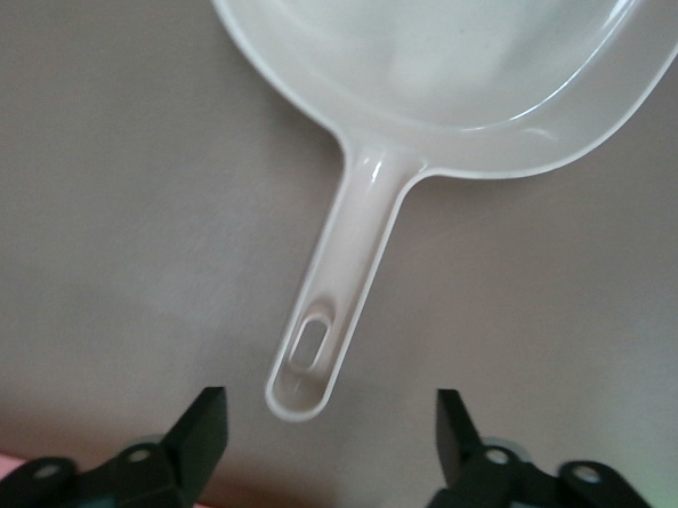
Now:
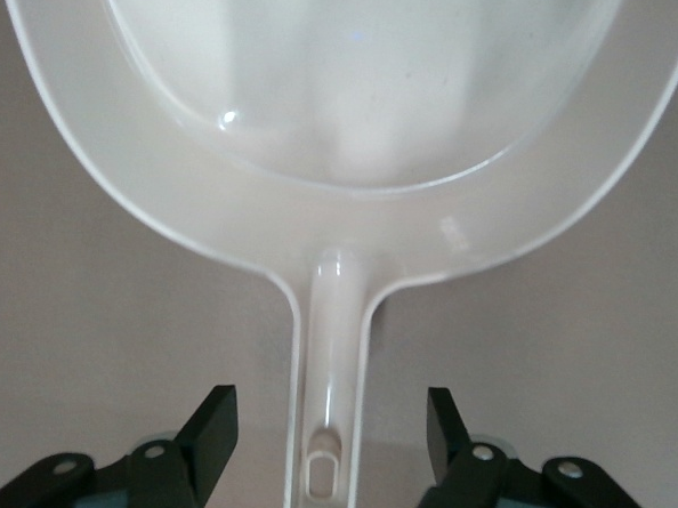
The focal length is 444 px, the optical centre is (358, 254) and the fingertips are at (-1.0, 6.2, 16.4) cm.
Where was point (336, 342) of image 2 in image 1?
[362, 222]
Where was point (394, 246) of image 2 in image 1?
[430, 147]
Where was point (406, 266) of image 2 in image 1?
[443, 161]
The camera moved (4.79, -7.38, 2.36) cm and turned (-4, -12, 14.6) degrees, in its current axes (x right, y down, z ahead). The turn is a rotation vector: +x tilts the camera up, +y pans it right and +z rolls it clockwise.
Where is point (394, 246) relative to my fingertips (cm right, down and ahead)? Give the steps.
Match in image 1: (430, 147)
Lens distortion: small
Corrected for the turn = (430, 147) rotated by (4, 12, -14.6) degrees = (495, 79)
Disparity in y = 79 - 246 = -167 px
Pixels from centre = 79 - 254 = -175 px
Depth = (focal length * move down - pixels from centre * move ahead) / disparity = (444 * (-7.38) - (-175) * 2.36) / (-167) = (-3276.72 - (-413)) / (-167) = -2863.72 / (-167) = 17.1 cm
Right of the camera = (x - centre x) * depth / focal length = (394 - 358) * 17.1 / 444 = 1.4 cm
Down from the camera = (y - centre y) * depth / focal length = (246 - 254) * 17.1 / 444 = -0.3 cm
Offset = (right, down, depth) - fingertips = (1.4, -0.3, 17.1) - (-1.0, 6.2, 16.4) = (2.4, -6.5, 0.7) cm
Would closing now pinch that exact spot? no
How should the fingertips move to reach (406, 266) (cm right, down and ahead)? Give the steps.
Match in image 1: (443, 161)
Lens distortion: small
Corrected for the turn = (443, 161) rotated by (4, 12, -14.6) degrees = (513, 89)
Disparity in y = 89 - 266 = -177 px
Pixels from centre = 89 - 254 = -165 px
Depth = (focal length * move down - pixels from centre * move ahead) / disparity = (444 * (-7.38) - (-165) * 2.36) / (-177) = (-3276.72 - (-389.4)) / (-177) = -2887.32 / (-177) = 16.3 cm
Right of the camera = (x - centre x) * depth / focal length = (406 - 358) * 16.3 / 444 = 1.8 cm
Down from the camera = (y - centre y) * depth / focal length = (266 - 254) * 16.3 / 444 = 0.4 cm
Offset = (right, down, depth) - fingertips = (1.8, 0.4, 16.3) - (-1.0, 6.2, 16.4) = (2.8, -5.8, -0.1) cm
Would closing now pinch that exact spot? no
